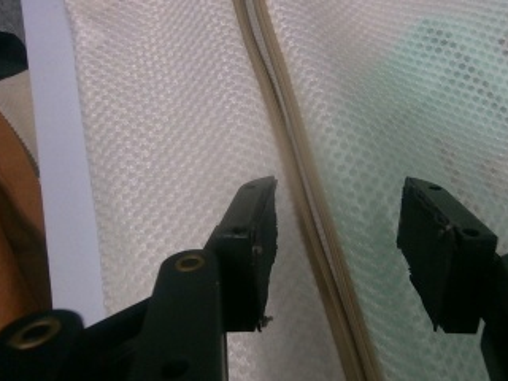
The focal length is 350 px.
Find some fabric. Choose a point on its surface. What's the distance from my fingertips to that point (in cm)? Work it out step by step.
Where the fingertips would meet: pixel (331, 210), depth ≈ 11.2 cm
Fabric: pixel (181, 142), depth ≈ 14.7 cm
Forward = object depth - fingertip depth = 14.7 - 11.2 = 3.5 cm
Right of the fingertips ≈ -6.1 cm
Down from the fingertips ≈ -2.7 cm
Distance = sqrt(forward^2 + right^2 + down^2) = sqrt(3.5^2 + (-6.1)^2 + (-2.7)^2) = 7.5 cm
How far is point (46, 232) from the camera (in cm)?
13.9
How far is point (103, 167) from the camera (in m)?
0.14
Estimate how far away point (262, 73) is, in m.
0.15
